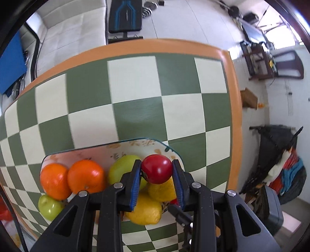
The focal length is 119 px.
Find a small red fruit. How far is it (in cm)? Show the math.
Location: (157, 169)
Endpoints: (157, 153), (157, 184)
Size in pixels = 184 - 153 = 31 px
Real size ≈ 3.1 cm
Depth = focal length · real size / size in pixels = 119 · 3.1 / 31 = 11.9 cm
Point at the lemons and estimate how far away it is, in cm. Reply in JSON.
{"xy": [144, 210], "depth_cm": 14.4}
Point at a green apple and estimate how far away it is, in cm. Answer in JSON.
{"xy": [121, 170], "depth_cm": 13.8}
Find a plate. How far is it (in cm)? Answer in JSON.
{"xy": [135, 144], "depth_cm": 16.9}
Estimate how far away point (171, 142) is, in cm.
20.6
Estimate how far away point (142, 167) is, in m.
0.116
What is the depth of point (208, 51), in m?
0.199
